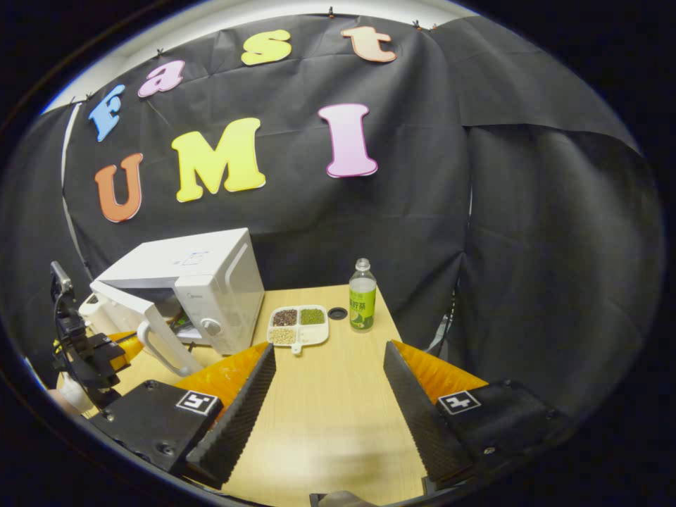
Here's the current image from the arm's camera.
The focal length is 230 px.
When the green bottle at pixel <362, 296> and the surface at <366, 222> are compared by distance to the camera, the closer is the green bottle at pixel <362, 296>.
The distance from the surface at <208, 310> to the microwave at pixel <201, 271> is 9 centimetres.
Measured from the camera, the microwave at pixel <201, 271> is 37 centimetres away.
Between the surface at <466, 279> and the dark cap at pixel <337, 313>, the object deeper in the scene is the surface at <466, 279>.
Relative to the camera, the surface at <208, 310> sits at a depth of 36 centimetres.
Looking through the camera, the surface at <227, 172> is about 67 centimetres away.
Measured from the camera, the surface at <451, 221> is 76 centimetres away.
